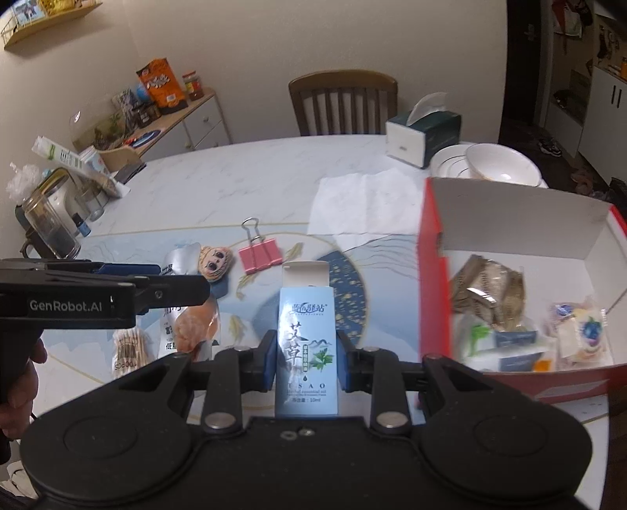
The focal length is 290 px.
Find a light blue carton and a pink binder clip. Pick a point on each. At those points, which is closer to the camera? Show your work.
Light blue carton: at (308, 347), depth: about 13.2 cm
Pink binder clip: at (260, 255), depth: about 38.0 cm
Compare the depths: 13.2 < 38.0
Closer: light blue carton
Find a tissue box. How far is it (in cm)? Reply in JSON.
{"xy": [416, 133], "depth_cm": 43.6}
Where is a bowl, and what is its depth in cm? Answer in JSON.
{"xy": [490, 162], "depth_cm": 34.8}
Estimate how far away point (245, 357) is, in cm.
10.4
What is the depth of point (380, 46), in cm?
88.8
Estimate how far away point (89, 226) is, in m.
0.59
